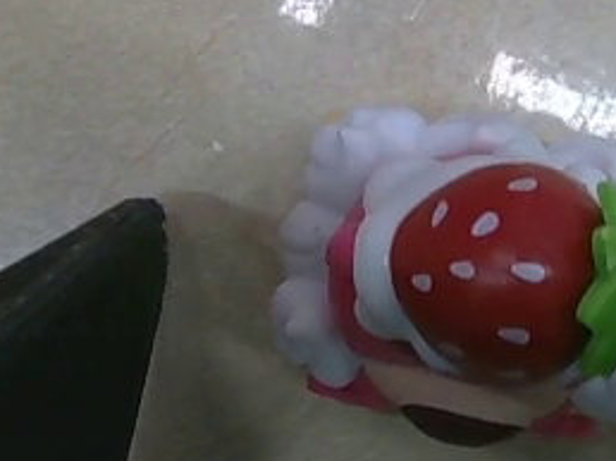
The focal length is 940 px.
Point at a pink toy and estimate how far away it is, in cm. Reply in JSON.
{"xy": [478, 278], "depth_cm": 10.9}
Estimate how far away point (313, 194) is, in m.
0.147
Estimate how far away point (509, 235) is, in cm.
11.0
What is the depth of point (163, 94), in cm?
15.7
